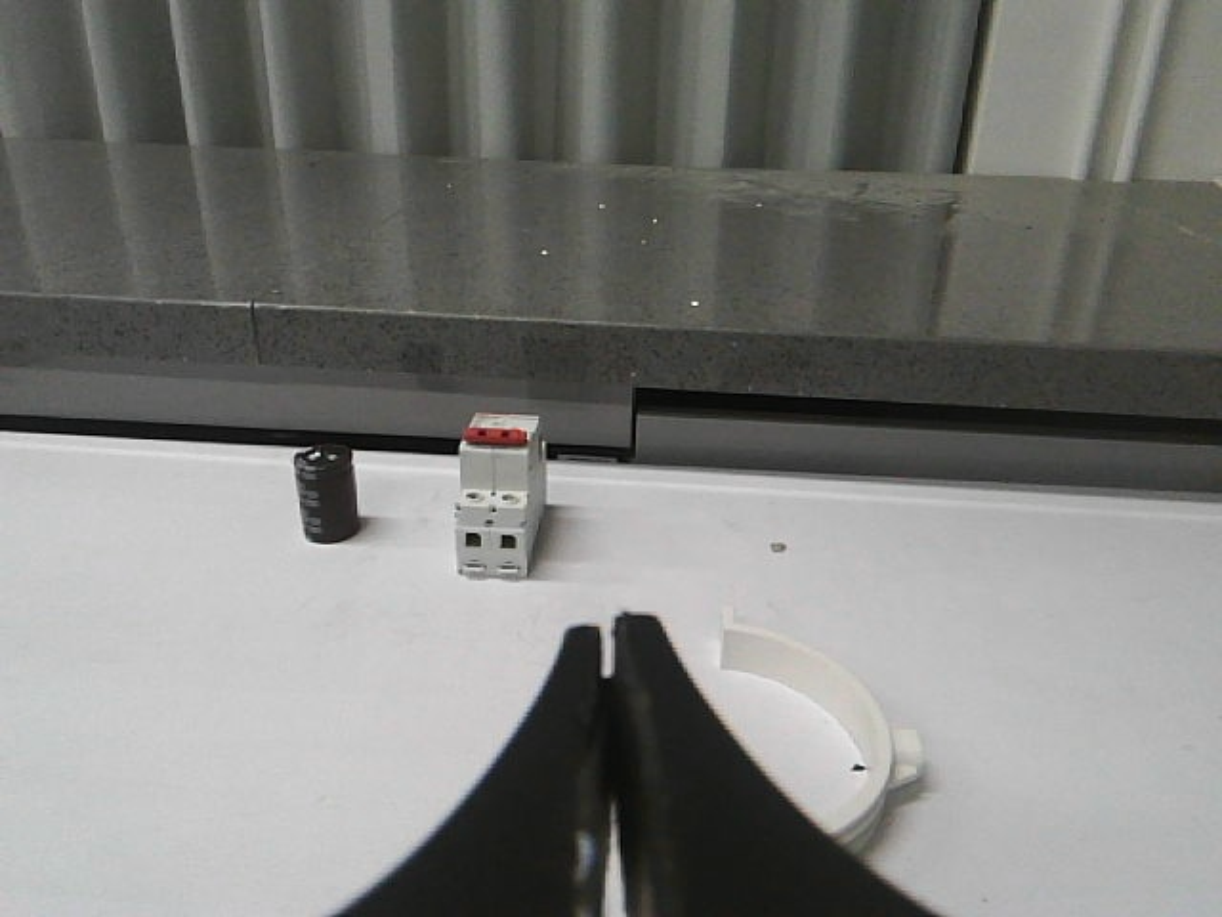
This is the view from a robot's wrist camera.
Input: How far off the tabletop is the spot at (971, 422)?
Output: Its height is 0.036 m.
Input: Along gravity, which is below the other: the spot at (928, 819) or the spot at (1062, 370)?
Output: The spot at (928, 819) is lower.
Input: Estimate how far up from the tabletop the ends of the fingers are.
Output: The tips are 0.192 m up.
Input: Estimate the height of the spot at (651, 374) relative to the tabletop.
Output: It's 0.066 m up.
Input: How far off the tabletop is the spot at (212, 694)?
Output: It's 0.000 m up.
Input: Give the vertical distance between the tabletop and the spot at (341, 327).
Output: It's 0.088 m up.
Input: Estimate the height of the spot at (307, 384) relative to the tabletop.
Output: Its height is 0.046 m.
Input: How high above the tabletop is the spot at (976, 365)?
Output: It's 0.082 m up.
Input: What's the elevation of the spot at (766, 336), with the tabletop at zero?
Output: It's 0.093 m up.
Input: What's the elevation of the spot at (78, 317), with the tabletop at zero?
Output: Its height is 0.086 m.
